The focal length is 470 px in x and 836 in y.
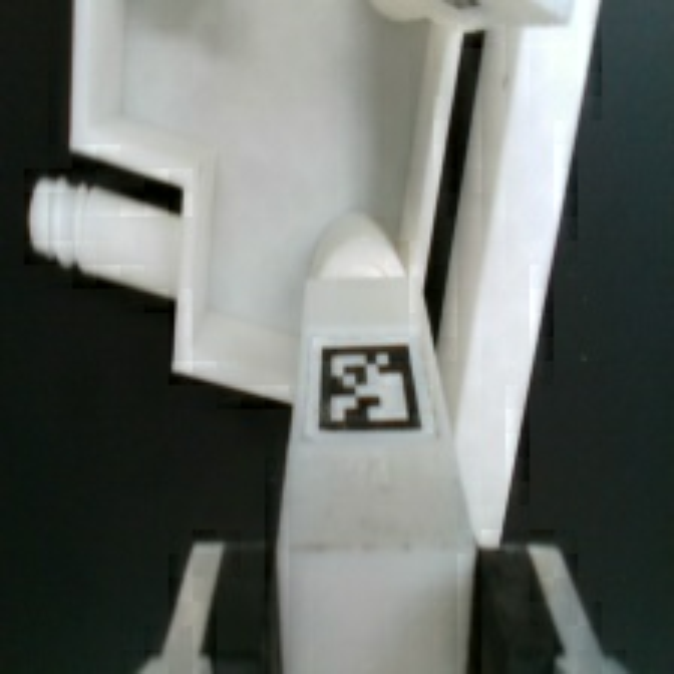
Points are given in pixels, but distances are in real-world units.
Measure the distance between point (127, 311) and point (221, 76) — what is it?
5.6cm

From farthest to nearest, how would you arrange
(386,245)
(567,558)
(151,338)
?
(567,558) → (151,338) → (386,245)

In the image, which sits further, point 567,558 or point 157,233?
point 567,558

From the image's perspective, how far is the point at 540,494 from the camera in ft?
0.61

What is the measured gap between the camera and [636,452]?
0.612ft

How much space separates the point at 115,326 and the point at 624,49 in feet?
0.59

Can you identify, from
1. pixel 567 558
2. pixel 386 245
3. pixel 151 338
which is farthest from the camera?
pixel 567 558

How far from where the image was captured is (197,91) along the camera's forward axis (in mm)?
152

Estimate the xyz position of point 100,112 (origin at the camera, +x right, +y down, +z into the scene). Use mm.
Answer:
(-71, -36, 141)

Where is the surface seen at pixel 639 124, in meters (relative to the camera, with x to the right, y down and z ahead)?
(0.103, -0.040, 0.165)

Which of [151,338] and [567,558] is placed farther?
[567,558]

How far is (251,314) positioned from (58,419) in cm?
7.3

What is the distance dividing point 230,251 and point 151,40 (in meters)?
0.04

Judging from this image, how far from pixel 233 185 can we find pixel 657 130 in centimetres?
14.6

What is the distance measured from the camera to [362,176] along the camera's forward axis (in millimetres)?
160

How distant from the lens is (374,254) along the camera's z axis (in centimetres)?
13.7

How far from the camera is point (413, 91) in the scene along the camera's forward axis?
15.7 centimetres

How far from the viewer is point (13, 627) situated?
0.18 m

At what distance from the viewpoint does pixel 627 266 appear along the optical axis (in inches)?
6.82

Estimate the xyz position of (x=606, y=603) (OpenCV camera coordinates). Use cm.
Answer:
(10.9, 6.3, 19.7)

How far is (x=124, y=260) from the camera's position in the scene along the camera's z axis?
145mm

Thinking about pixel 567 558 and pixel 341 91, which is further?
pixel 567 558

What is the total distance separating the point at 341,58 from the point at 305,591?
11.1cm
